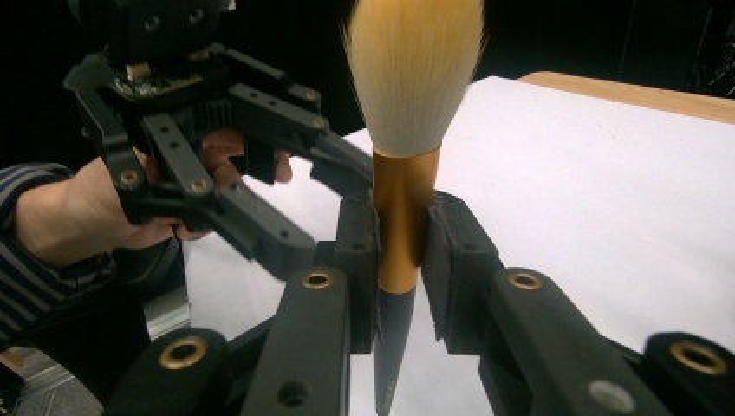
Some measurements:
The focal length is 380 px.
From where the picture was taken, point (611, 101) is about 436 millimeters away.
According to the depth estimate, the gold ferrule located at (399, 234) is 95 millimeters from the camera.
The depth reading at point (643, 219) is 272 millimeters.
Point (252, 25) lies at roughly 864 millimeters from the camera.
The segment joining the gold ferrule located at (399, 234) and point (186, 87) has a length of 120 millimeters.
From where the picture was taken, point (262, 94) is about 172 millimeters away.
